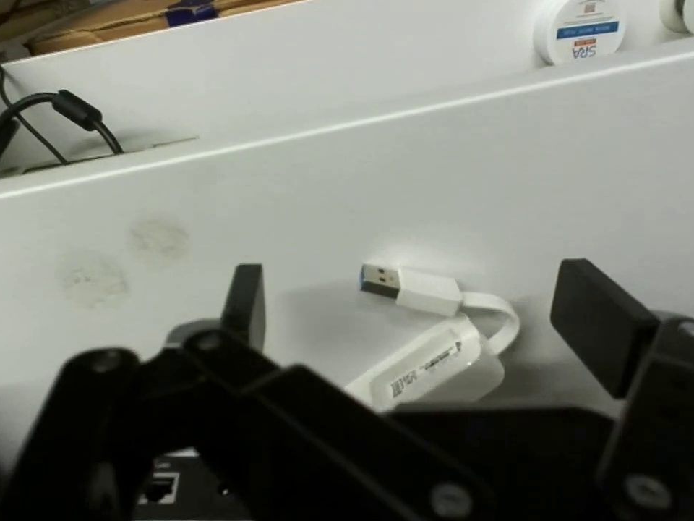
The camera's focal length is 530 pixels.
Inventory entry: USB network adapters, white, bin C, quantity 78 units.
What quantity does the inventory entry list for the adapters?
78 units
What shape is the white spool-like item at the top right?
It is round, like a short disc.
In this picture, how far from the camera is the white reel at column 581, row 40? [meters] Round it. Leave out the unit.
0.44
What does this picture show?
A black robotic gripper is positioned over a white surface where a white adapter with a short cable is lying.
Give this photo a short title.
Gripper Above a White Surface
